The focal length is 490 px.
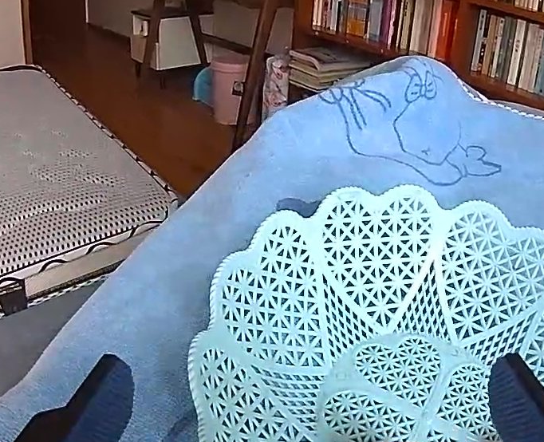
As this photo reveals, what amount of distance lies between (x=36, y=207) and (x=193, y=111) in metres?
1.741

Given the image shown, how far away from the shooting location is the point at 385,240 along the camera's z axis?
0.839ft

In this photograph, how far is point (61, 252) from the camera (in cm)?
89.4

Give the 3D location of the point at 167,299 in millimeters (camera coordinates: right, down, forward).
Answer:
(-52, 38, 235)

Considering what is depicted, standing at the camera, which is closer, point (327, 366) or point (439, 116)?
point (327, 366)

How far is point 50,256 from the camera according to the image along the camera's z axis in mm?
882

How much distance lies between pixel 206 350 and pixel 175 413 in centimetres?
3.3

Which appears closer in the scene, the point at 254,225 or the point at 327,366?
the point at 327,366

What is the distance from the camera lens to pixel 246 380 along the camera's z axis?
0.630 feet

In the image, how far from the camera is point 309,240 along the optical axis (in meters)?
0.237

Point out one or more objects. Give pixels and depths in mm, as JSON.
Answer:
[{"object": "basket", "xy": [471, 265], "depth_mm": 256}]

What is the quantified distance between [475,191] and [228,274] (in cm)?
28.2

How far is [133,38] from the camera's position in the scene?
122.53 inches

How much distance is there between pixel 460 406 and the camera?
216 millimetres

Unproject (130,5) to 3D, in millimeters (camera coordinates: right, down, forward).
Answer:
(-1266, -1888, 3907)

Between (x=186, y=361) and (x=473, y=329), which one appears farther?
(x=473, y=329)

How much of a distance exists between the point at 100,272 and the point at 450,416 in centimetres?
86.6

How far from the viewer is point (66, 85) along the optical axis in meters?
3.047
